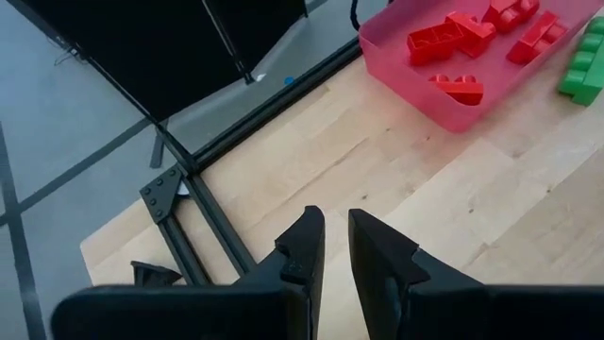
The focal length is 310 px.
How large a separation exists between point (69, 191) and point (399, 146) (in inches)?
82.88

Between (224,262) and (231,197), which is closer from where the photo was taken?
(224,262)

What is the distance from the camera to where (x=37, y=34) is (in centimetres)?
254.6

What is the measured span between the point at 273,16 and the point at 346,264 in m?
1.692

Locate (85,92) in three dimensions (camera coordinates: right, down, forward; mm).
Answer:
(-1566, -578, 2162)

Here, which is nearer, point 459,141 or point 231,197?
point 459,141

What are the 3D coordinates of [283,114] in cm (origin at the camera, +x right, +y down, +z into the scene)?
(-3.1, -8.6, 45.4)

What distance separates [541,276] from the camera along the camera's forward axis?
305 mm

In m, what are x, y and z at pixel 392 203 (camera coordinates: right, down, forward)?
(0.106, 0.037, 0.369)

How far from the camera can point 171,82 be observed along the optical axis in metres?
1.629

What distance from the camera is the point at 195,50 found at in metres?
1.561

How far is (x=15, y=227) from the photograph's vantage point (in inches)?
70.47

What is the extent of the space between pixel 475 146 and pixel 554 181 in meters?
0.089

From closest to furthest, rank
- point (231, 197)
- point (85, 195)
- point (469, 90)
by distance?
point (469, 90) < point (231, 197) < point (85, 195)

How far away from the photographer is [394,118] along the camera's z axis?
415 millimetres

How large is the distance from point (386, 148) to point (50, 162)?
2.338m

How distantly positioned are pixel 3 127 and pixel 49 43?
2.590 ft

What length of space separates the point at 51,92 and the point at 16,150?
48.9cm

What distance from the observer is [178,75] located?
161.7 centimetres

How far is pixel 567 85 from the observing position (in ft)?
1.186

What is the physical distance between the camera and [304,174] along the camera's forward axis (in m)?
0.409

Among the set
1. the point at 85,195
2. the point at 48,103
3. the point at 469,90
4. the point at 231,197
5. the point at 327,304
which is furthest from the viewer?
the point at 48,103

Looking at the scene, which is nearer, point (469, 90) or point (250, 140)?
point (469, 90)
